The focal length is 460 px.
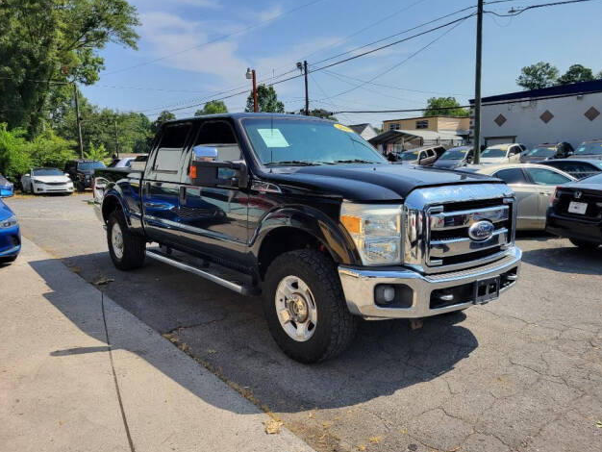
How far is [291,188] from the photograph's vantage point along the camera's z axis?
3.54 metres

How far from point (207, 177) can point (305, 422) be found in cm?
210

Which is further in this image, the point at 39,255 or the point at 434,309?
the point at 39,255

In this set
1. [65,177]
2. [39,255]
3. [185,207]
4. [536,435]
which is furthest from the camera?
[65,177]

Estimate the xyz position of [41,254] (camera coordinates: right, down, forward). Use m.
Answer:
(-4.52, 0.49, 8.00)

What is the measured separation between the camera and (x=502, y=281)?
12.1ft

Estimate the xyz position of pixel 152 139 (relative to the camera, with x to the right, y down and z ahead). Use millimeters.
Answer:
(-1853, -1073, 5735)

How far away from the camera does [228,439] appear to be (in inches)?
105

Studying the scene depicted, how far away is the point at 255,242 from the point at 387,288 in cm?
128

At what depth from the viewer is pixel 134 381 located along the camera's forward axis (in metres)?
3.35

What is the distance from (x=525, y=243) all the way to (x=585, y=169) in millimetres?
4639

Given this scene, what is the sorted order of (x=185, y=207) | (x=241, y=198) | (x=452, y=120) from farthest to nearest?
(x=452, y=120), (x=185, y=207), (x=241, y=198)

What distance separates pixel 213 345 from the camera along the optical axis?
4002 mm

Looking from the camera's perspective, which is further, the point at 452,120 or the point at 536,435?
the point at 452,120

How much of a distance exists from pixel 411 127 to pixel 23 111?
49521 millimetres

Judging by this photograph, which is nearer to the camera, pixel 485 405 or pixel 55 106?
pixel 485 405

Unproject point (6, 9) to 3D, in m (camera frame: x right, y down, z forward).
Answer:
(-19.01, -13.99, 29.68)

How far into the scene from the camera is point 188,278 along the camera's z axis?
6138mm

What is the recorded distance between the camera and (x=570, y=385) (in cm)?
327

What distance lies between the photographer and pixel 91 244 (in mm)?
8857

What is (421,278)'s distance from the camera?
10.1 feet

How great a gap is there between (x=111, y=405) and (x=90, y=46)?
138ft

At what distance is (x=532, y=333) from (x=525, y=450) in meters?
1.91
